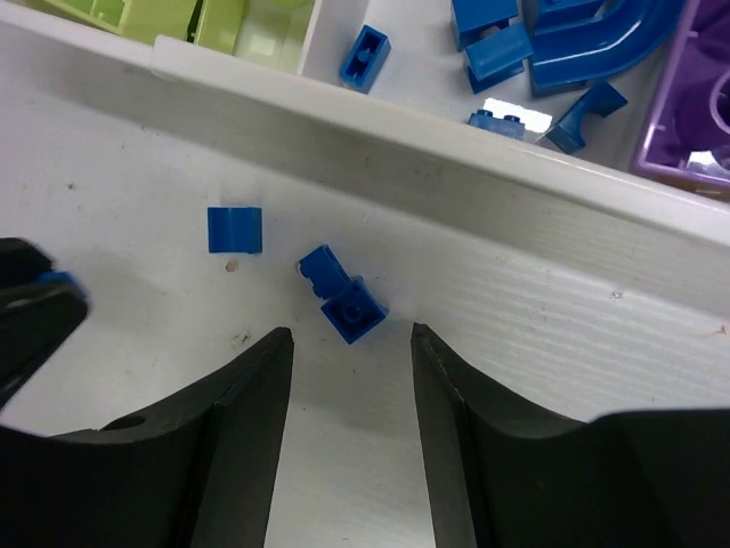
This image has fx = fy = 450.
**Question:** Camera's view: is rightward or leftward the way to push the tiny blue lego seen at column 495, row 57 so it ends up touching the tiny blue brick seen at column 354, row 311?
**Answer:** leftward

**Question:** A crop window is centered on the tiny blue lego seen at column 495, row 57. To re-center it on the tiny blue brick seen at column 354, row 311, which way should it slide, left or right?
**Answer:** left

